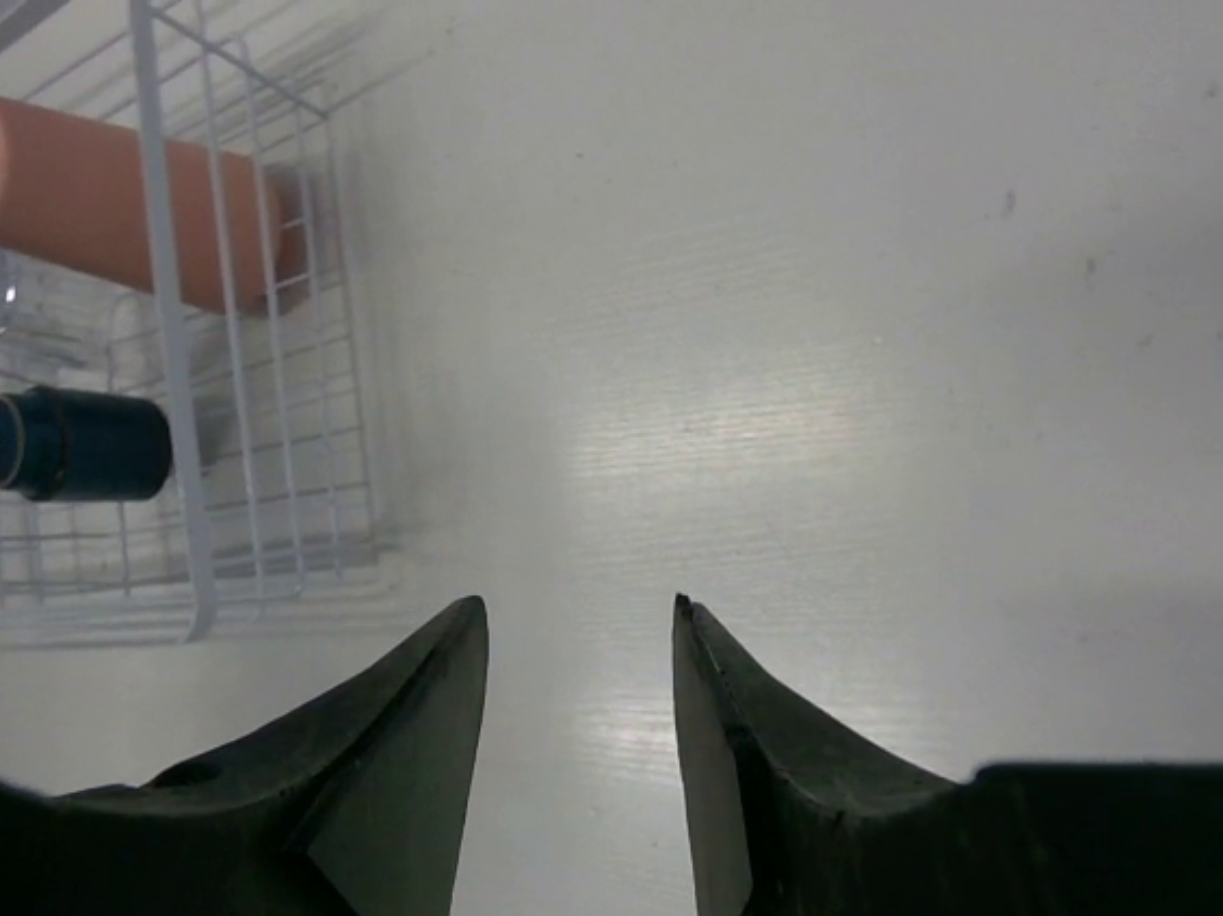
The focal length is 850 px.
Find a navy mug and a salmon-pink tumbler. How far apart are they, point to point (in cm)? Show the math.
Navy mug: pixel (61, 445), depth ≈ 44.8 cm
Salmon-pink tumbler: pixel (37, 182), depth ≈ 35.6 cm
Difference in the image plane ≈ 11.4 cm
Depth difference = 44.8 − 35.6 = 9.2 cm
Straight-line distance = √(difference in the image plane² + depth difference²) = √(11.4² + 9.2²) = 14.6 cm
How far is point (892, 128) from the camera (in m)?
0.310
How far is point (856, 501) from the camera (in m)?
0.324
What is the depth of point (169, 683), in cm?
56.0
